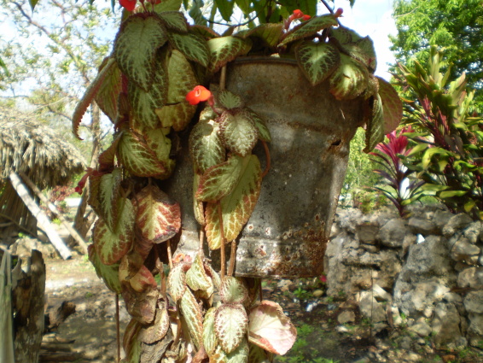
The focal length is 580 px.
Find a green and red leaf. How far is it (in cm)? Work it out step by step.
Location: (139, 47)
Edges: (136, 83), (144, 13)
Size in the image = √((144 - 136)² + (83 - 13)²) = 70 px
True size ≈ 8.4 cm
Distance = focal length × true size / size in the image = 580 × 8.4 / 70 = 69.6 cm
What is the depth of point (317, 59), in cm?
69.4
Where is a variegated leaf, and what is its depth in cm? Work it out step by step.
Location: (235, 205)
Edges: (210, 248), (259, 162)
Size in the image = √((259 - 210)² + (248 - 162)²) = 99 px
True size ≈ 12.1 cm
Distance = focal length × true size / size in the image = 580 × 12.1 / 99 = 70.9 cm
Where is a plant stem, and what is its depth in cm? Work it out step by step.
Location: (222, 242)
Edges: (218, 201), (222, 278)
Size in the image = √((222 - 218)² + (278 - 201)²) = 77 px
True size ≈ 9.3 cm
Distance = focal length × true size / size in the image = 580 × 9.3 / 77 = 70.1 cm
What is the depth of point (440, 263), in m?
2.660
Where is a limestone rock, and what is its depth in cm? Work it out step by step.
Location: (393, 232)
Edges: (384, 245), (403, 219)
Size in the image = √((403 - 384)² + (245 - 219)²) = 32 px
True size ≈ 17.4 cm
Distance = focal length × true size / size in the image = 580 × 17.4 / 32 = 315.4 cm
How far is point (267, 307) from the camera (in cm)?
73.3
